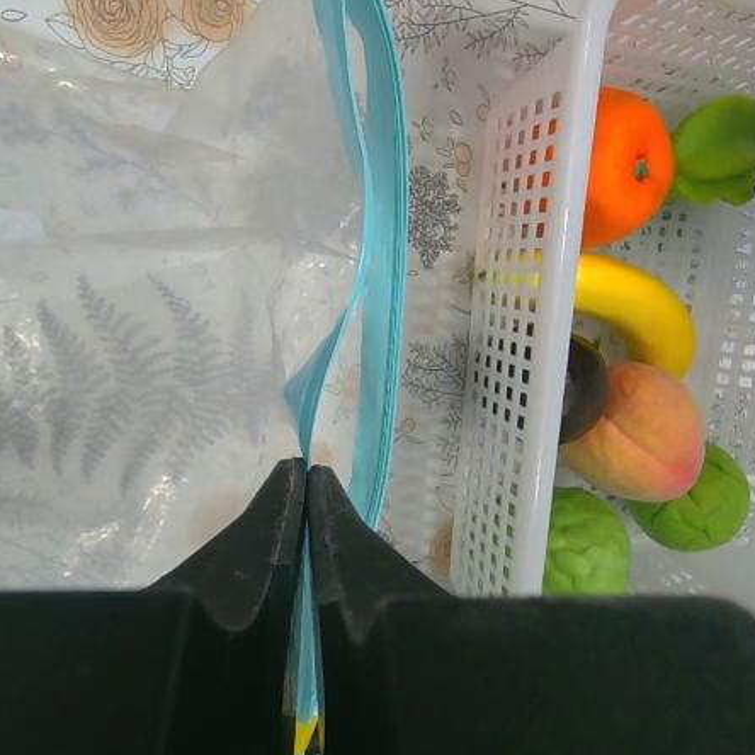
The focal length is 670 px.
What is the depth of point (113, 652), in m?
0.032
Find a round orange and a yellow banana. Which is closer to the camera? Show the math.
Round orange: at (633, 165), depth: about 31.3 cm
Yellow banana: at (621, 293), depth: about 34.9 cm
Compare the depths: 31.3 < 34.9
Answer: round orange
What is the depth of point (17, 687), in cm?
3.1
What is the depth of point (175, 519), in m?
0.322
